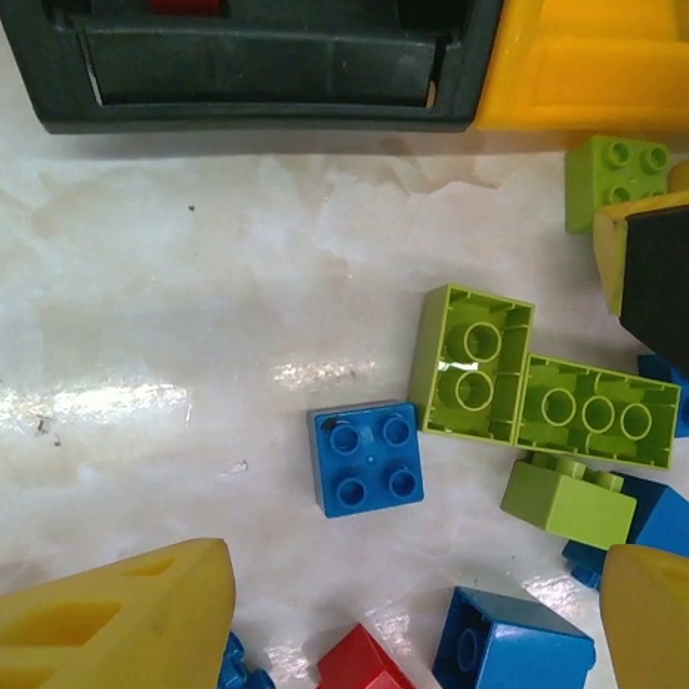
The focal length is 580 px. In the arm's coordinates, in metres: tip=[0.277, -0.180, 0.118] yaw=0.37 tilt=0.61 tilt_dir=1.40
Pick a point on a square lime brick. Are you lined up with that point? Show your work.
Square lime brick: pixel (615, 175)
Spot straight below the gripper: (320, 489)
Error right in the image: about 0.104 m
Error up in the image: about 0.109 m
Image right, in the arm's axes = (cos(yaw), sin(yaw)) = (cos(0.37), sin(0.37)) = (0.932, 0.362)
Image up, in the arm's axes = (-sin(yaw), cos(yaw)) = (-0.362, 0.932)
Move = error right * image right + error up * image up = 0.104 * (0.932, 0.362) + 0.109 * (-0.362, 0.932) = (0.057, 0.139) m
Target = tip + move = (0.277, -0.180) + (0.057, 0.139) = (0.334, -0.041) m
Distance to move = sqrt(0.057^2 + 0.139^2) = 0.150 m
Lined up (within 0.02 m)? 0.150 >= 0.02, so no
